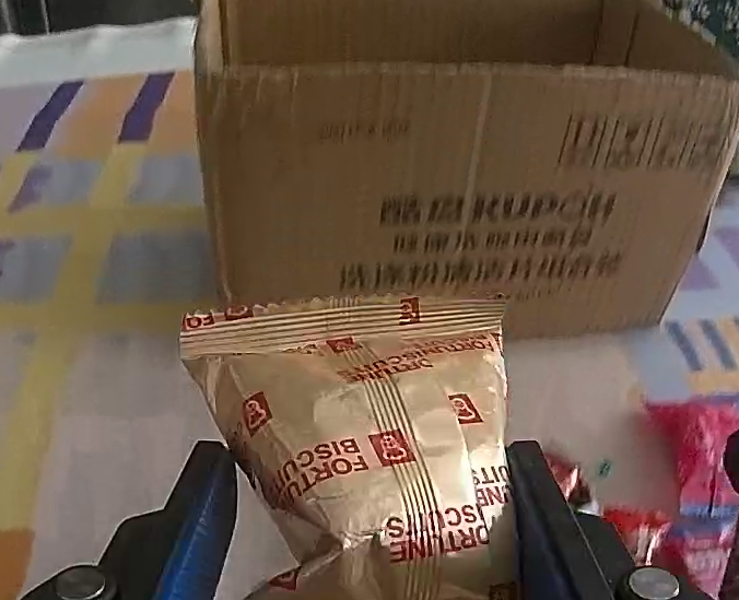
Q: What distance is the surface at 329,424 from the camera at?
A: Approx. 11.0 cm.
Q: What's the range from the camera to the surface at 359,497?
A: Approx. 10.0 cm.
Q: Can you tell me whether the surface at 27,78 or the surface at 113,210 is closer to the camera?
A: The surface at 113,210.
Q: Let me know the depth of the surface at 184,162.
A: Approx. 45.5 cm.
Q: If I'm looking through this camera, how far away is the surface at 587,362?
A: Approx. 32.8 cm.
